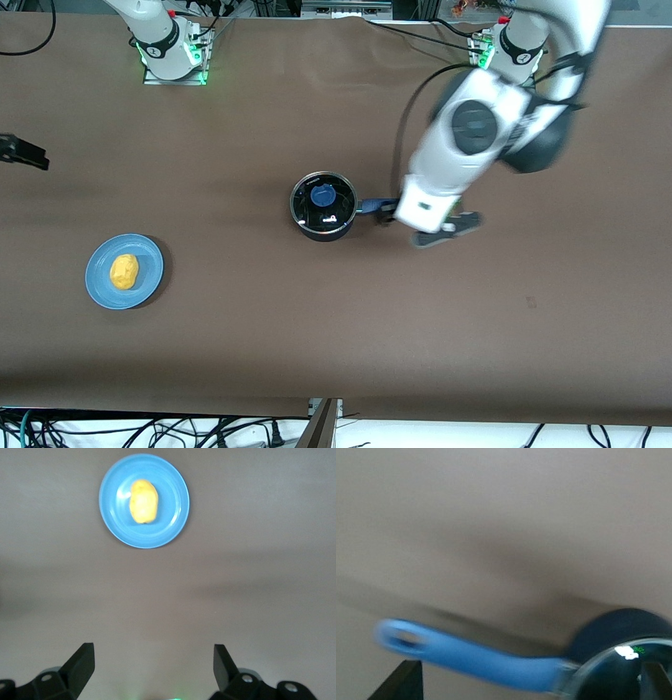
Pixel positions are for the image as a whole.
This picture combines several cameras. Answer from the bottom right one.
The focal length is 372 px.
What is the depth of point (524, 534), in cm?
40.4
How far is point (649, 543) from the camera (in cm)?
41.7
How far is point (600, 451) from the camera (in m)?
0.393
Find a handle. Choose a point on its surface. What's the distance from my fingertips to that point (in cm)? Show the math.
Where the fingertips would meet: at (533, 669), depth ≈ 16.4 cm
Handle: at (468, 657), depth ≈ 33.1 cm
Ahead = object depth - fingertip depth = 33.1 - 16.4 = 16.7 cm
Right of the fingertips ≈ -6.8 cm
Down from the fingertips ≈ 5.3 cm
Total distance = sqrt(ahead^2 + right^2 + down^2) = sqrt(16.7^2 + (-6.8)^2 + 5.3^2) = 18.8 cm
